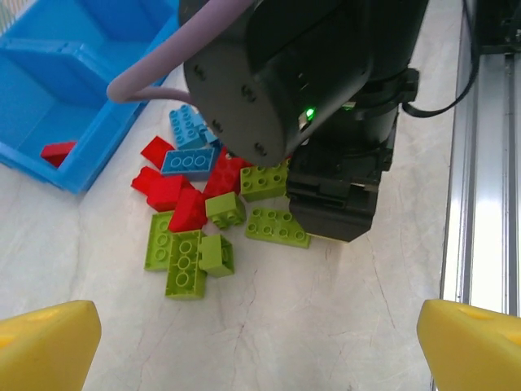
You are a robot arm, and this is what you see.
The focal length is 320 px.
If this photo were flipped top-to-bottom, would the long lime green brick seen at [273, 226] be to the left or right of the red lego seen at [156, 150]?
Right
Which side of the long lime green brick seen at [273, 226] needs a block so the red lego seen at [156, 150] can't slide sideways into it, right or left, from the camera's view?
Left
If this photo were rotated 180 degrees, which would then sit nearer the top edge, the red lego seen at [156, 150] or the square lime green lego seen at [225, 209]?
The square lime green lego
